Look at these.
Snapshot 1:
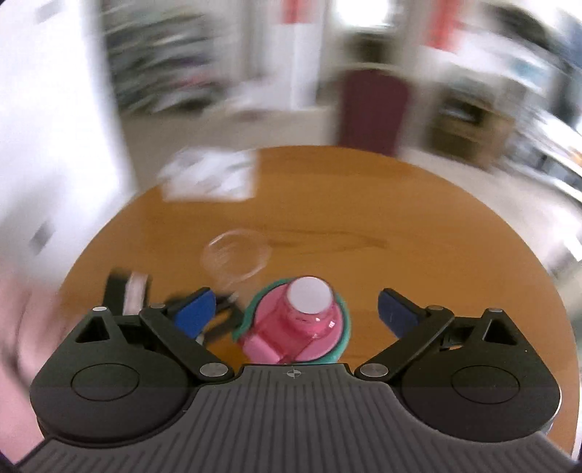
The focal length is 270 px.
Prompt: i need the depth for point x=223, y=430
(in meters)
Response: 0.044

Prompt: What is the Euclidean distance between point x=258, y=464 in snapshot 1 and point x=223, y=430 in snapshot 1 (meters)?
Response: 0.011

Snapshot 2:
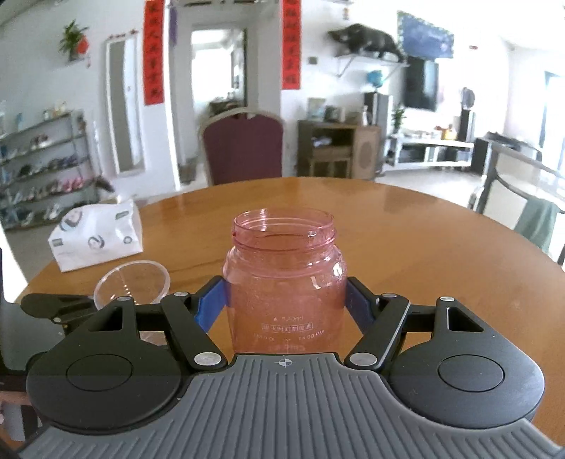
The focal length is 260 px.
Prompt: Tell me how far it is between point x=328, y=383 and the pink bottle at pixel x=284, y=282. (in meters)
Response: 0.055

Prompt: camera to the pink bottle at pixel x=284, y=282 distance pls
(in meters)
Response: 0.105

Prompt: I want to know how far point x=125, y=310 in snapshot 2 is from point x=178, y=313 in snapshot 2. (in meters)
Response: 0.019

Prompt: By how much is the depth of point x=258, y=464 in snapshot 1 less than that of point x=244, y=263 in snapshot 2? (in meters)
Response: 0.072

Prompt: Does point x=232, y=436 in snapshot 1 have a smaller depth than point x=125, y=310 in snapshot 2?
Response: Yes.

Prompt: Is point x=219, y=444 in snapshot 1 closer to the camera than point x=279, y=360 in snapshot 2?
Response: Yes.

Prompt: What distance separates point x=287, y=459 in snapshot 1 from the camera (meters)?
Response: 0.038

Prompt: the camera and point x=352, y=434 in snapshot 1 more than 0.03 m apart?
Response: Yes.

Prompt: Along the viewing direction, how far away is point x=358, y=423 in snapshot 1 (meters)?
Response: 0.046

